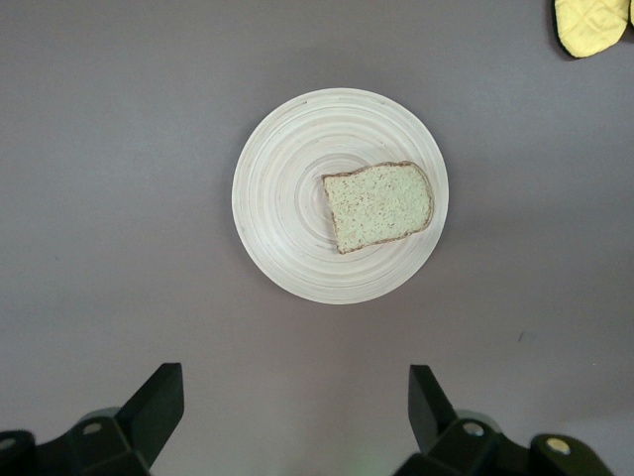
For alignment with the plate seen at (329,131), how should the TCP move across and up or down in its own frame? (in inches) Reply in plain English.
Aligning the claw with the plate seen at (329,131) in gripper coordinates takes 0.9 in right and 7.2 in up.
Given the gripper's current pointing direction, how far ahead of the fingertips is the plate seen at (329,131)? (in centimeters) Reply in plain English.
Along where the gripper points, the separation between its tips and the plate seen at (329,131) is 38.7 cm.
